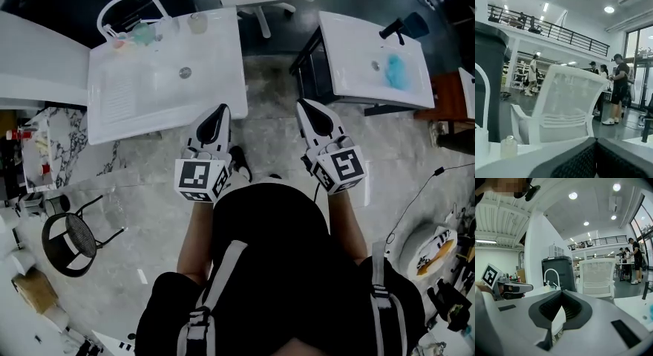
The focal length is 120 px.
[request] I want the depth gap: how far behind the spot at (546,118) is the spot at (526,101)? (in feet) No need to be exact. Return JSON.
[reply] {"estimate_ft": 10}
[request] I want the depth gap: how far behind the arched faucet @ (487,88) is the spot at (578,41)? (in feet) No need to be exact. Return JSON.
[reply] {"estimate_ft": 19}
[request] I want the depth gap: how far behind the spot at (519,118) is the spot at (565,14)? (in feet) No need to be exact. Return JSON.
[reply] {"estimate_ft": 17}
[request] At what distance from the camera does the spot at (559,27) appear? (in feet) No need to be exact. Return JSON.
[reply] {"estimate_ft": 19}
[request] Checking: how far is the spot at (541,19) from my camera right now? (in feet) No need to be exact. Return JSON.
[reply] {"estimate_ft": 19}
